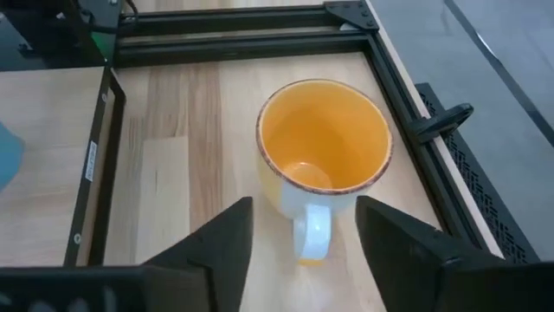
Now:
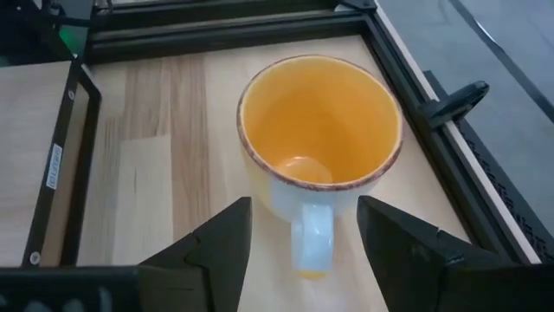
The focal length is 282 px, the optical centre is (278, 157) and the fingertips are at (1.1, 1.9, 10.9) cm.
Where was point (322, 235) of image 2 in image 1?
[321, 231]
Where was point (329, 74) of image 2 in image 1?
[333, 97]
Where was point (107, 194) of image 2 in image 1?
[131, 187]
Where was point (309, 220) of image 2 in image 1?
[311, 218]
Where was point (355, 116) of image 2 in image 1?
[353, 132]
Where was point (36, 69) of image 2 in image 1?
[74, 73]
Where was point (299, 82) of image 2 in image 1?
[308, 101]
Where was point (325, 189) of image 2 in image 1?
[326, 193]
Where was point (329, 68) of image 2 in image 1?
[333, 91]
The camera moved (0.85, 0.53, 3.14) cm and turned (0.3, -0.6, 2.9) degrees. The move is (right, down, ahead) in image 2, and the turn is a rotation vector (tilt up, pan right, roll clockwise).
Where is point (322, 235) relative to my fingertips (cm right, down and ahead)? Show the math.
Same point in image 1: (321, 231)
Lens distortion: small
Corrected for the turn = (321, 231) rotated by (-0.3, 0.6, -2.9) degrees = (328, 230)
Parallax in x = 328 − 322 = 6 px, too small to triangulate
Depth by eye ≈ 13.9 cm
Right of the camera = (x − centre x) × depth ÷ focal length = (322 − 278) × 13.9 ÷ 282 = 2.2 cm
Down from the camera = (y − centre y) × depth ÷ focal length = (235 − 157) × 13.9 ÷ 282 = 3.8 cm
From the fingertips = (right, down, depth) − fingertips = (2.2, 3.8, 13.9) − (1.1, 1.9, 10.9) = (1.1, 1.9, 3.0) cm
If I closed now, would that point be between the fingertips? no
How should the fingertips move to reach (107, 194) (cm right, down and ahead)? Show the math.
Same point in image 1: (131, 187)
Lens distortion: small
Corrected for the turn = (131, 187) rotated by (-0.3, 0.6, -2.9) degrees = (136, 196)
Parallax in x = 136 − 107 = 29 px
Pixels from centre = 136 − 278 = -142 px
Depth = (focal length × move right − pixels from centre × move ahead) ÷ parallax = (282 × 0.85 − (-142) × 3.14) ÷ 29 = (239.7 − (-445.88)) ÷ 29 = 685.58 ÷ 29 = 23.6 cm
Right of the camera ≈ -14.4 cm
Down from the camera ≈ 3.2 cm
From the fingertips = (right, down, depth) − fingertips = (-14.4, 3.2, 23.6) − (1.1, 1.9, 10.9) = (-15.5, 1.3, 12.7) cm
If I closed now, would that point be between the fingertips? no
